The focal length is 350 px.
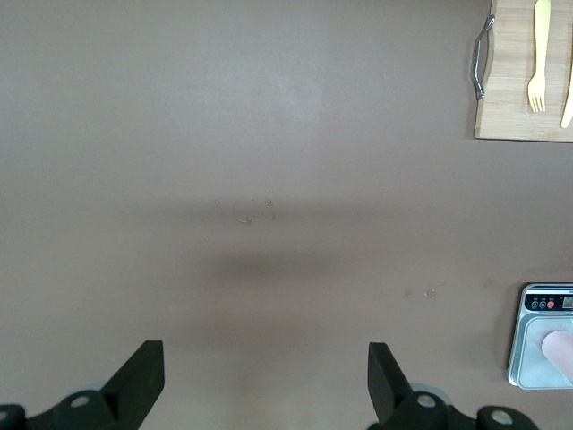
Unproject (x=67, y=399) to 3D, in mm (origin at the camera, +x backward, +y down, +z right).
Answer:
(-102, 53, -66)

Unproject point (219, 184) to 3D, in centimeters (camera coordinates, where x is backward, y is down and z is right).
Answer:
(-55.1, -5.4, -11.0)

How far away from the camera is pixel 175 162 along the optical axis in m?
0.541

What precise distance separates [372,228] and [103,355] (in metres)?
0.517

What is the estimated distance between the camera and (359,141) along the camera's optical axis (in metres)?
0.546

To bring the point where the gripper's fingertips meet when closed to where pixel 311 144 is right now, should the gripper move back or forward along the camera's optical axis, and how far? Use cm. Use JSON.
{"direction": "forward", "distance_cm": 38.0}

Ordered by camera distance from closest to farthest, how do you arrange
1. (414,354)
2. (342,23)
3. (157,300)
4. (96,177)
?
(342,23) → (96,177) → (157,300) → (414,354)

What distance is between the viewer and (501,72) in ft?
1.724

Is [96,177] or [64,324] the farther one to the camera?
[64,324]

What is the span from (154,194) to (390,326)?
1.520 feet

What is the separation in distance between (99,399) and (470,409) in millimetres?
763

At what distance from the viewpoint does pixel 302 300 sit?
1.970 feet

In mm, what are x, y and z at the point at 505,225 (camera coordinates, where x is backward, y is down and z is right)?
(-588, 11, 369)

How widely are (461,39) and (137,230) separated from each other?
58.5 centimetres

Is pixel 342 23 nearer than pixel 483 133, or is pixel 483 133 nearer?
pixel 342 23

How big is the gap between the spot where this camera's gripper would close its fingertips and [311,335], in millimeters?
477

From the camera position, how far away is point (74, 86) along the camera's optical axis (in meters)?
0.510

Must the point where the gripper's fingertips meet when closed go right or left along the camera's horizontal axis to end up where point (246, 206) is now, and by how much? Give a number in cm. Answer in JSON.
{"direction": "left", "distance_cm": 5.8}

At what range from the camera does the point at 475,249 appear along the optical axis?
595 millimetres

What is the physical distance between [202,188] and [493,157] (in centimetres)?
47.4

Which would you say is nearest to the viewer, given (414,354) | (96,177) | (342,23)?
(342,23)

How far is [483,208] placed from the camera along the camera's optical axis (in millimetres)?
579

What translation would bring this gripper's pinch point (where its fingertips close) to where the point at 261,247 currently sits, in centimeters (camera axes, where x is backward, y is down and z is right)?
(-41.2, -1.5, -3.5)

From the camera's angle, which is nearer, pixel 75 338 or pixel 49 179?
pixel 49 179

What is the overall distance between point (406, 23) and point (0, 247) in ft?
2.383

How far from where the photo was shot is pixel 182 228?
1.850ft

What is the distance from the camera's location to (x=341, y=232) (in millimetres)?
577
